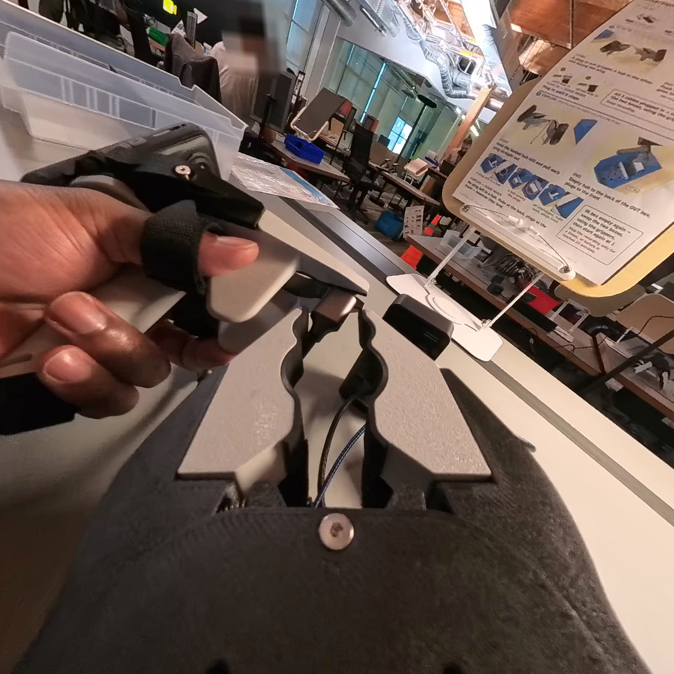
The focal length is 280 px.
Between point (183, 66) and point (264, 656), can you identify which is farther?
point (183, 66)

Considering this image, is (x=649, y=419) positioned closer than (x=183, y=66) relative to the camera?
Yes

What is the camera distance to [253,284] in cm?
13.2

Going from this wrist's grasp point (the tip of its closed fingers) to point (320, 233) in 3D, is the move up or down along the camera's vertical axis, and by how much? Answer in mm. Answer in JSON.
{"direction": "up", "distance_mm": 194}

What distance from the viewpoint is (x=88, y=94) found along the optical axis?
1.174 feet

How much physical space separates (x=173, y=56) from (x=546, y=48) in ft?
19.77

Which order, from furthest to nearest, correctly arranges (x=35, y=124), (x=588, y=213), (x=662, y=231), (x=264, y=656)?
(x=588, y=213), (x=662, y=231), (x=35, y=124), (x=264, y=656)

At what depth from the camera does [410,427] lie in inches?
2.96

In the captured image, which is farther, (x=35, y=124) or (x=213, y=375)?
(x=35, y=124)

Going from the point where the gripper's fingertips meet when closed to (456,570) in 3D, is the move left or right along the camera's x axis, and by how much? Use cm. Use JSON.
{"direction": "right", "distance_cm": 2.1}

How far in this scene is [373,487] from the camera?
0.21m

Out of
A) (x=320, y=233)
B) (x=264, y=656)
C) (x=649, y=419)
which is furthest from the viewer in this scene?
(x=649, y=419)

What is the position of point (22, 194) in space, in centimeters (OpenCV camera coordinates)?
(-10.8, -4.9, 9.7)

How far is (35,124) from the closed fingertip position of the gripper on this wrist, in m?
0.49

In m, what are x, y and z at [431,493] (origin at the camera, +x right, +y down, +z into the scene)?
(0.021, 0.035, 0.064)

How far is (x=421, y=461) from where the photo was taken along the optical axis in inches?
2.63

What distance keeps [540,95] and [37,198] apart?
0.66m

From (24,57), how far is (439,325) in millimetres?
522

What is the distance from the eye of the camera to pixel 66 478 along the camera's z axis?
140 millimetres

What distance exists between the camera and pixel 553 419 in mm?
414

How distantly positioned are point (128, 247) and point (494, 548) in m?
0.15

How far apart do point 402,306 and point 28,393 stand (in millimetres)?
194

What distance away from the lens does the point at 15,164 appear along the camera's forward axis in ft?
0.99

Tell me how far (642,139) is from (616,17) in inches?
9.91

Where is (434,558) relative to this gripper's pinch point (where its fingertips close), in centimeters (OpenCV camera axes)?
(1.8, 5.1, -10.6)

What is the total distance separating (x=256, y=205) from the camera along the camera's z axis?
13.5 cm

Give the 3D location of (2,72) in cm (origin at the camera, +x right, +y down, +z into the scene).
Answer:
(-38.3, -30.3, 32.4)
